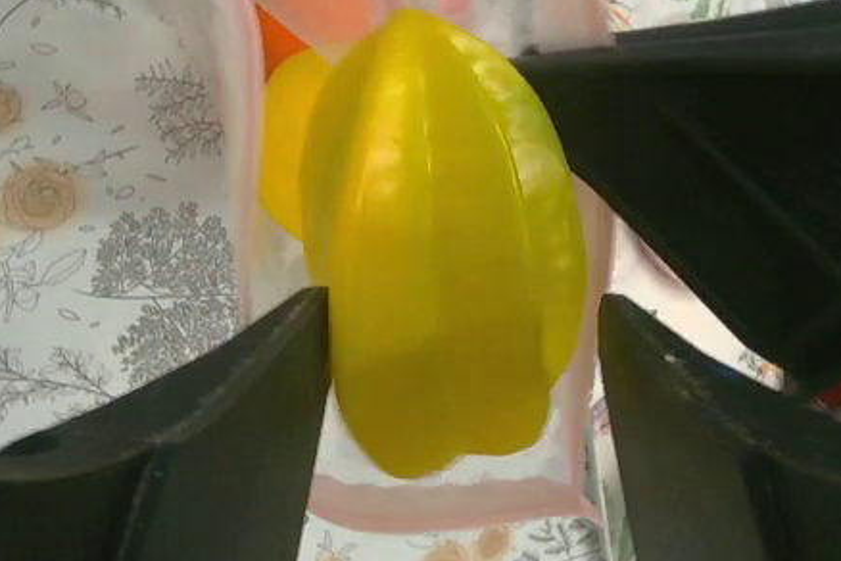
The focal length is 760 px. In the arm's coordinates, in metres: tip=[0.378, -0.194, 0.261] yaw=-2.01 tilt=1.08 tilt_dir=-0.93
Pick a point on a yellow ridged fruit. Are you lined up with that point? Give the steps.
Yellow ridged fruit: pixel (438, 269)
Where the gripper would land if it went straight down: (463, 307)
Error right in the image ≈ -0.014 m
Error up in the image ≈ 0.008 m
Image right, in the arm's axes = (cos(yaw), sin(yaw)) = (cos(-2.01), sin(-2.01)) = (-0.425, -0.905)
Image up, in the arm's axes = (-sin(yaw), cos(yaw)) = (0.905, -0.425)
Move = error right × image right + error up × image up = -0.014 × (-0.425, -0.905) + 0.008 × (0.905, -0.425) = (0.013, 0.009) m
New position = tip + move = (0.378, -0.194) + (0.013, 0.009) = (0.391, -0.185) m
Distance to move = √(0.013² + 0.009²) = 0.016 m
Lined up (within 0.02 m)? 0.016 < 0.02, so yes
